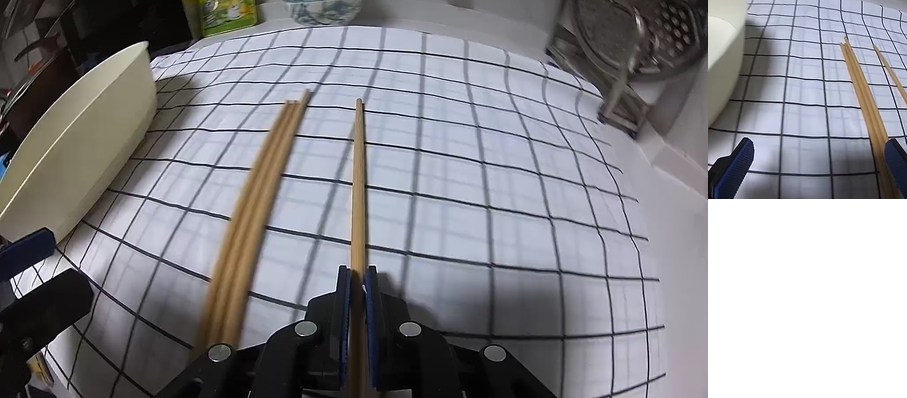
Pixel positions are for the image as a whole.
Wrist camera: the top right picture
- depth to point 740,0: 18.5 cm
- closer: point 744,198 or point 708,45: point 744,198
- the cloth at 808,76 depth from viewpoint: 22.7 cm
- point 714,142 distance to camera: 16.1 cm
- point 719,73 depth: 13.3 cm
